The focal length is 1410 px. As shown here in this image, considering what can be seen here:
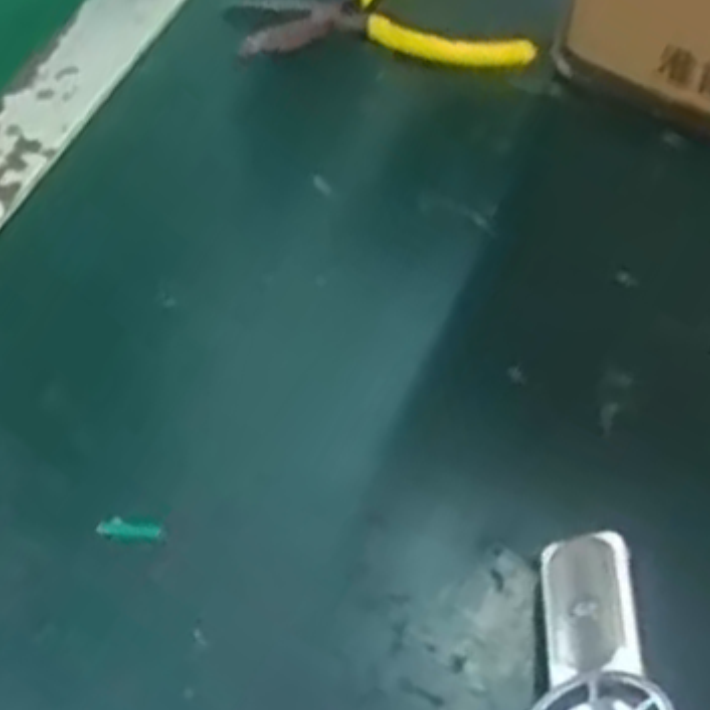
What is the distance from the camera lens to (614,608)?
39.6 cm

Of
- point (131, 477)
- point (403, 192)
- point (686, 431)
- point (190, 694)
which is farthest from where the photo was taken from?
point (403, 192)

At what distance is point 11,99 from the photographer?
1.828 ft

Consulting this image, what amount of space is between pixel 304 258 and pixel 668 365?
134mm

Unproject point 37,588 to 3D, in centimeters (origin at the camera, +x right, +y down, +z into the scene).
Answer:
(-9.2, 6.8, 40.3)

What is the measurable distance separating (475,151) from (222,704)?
0.850ft

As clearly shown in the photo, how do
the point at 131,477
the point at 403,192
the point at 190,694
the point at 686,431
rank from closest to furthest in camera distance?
the point at 190,694
the point at 131,477
the point at 686,431
the point at 403,192

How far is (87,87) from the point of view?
0.570 m

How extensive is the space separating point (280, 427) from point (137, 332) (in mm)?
64

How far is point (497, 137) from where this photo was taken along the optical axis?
564 mm

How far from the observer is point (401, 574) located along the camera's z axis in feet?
1.379

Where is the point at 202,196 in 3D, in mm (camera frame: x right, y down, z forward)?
(-58, -60, 537)

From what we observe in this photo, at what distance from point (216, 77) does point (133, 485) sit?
216 millimetres

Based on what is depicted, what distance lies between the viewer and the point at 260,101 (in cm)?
56.7

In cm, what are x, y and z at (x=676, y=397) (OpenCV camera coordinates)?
(10.7, 1.4, 48.1)

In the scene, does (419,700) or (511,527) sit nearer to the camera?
(419,700)

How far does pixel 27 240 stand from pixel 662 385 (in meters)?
0.229

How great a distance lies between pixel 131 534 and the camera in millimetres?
416

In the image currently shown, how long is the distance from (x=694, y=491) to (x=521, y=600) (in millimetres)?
93

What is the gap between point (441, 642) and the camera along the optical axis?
405 mm

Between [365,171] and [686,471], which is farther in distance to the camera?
[365,171]

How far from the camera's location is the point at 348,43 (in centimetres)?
58.7

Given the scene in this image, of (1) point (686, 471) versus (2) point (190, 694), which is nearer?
(2) point (190, 694)
